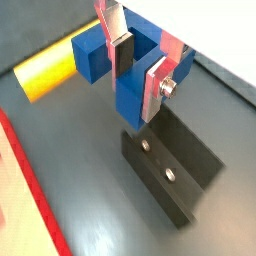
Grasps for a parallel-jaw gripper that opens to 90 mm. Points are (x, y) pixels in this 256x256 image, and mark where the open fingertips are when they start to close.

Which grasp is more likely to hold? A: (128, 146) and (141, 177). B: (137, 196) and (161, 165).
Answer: B

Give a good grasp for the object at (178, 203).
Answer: [[139, 200], [161, 164]]

